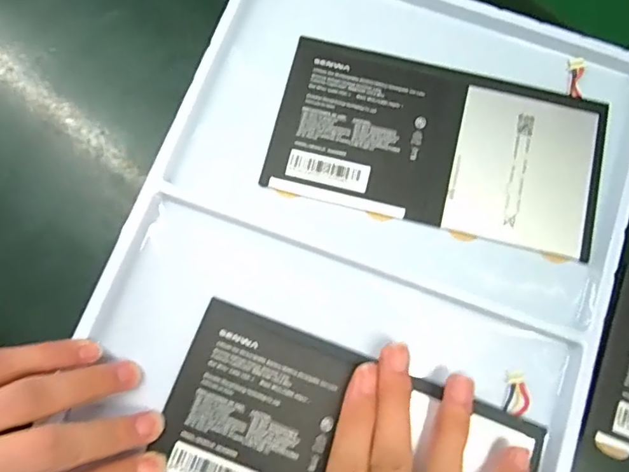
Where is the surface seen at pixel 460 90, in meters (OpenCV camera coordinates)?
(0.080, -0.080, 0.281)

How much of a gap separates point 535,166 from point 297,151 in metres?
0.127

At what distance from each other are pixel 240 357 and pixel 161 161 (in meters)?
0.106

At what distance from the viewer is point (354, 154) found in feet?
0.896

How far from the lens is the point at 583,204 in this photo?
26.8cm

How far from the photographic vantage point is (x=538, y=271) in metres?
0.260

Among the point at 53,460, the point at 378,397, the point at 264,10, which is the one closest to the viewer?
the point at 53,460

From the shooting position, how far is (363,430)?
0.758ft

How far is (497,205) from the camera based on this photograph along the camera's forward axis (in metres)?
0.267

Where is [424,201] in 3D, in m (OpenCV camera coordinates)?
(0.057, -0.018, 0.267)

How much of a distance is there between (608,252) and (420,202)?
98 mm

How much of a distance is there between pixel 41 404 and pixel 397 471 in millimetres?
149

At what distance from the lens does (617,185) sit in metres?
0.270

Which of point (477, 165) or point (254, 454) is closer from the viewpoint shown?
point (254, 454)

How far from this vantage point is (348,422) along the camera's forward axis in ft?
0.764

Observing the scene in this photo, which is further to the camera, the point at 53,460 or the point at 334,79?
the point at 334,79

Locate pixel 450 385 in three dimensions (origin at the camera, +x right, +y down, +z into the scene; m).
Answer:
(0.062, 0.068, 0.234)

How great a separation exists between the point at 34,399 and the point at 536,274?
235 mm

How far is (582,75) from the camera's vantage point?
0.932 ft

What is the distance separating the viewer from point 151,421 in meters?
0.238

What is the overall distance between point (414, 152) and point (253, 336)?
0.127 m

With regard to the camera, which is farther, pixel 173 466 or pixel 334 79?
pixel 334 79

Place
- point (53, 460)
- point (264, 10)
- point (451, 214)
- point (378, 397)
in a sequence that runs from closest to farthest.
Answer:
1. point (53, 460)
2. point (378, 397)
3. point (451, 214)
4. point (264, 10)
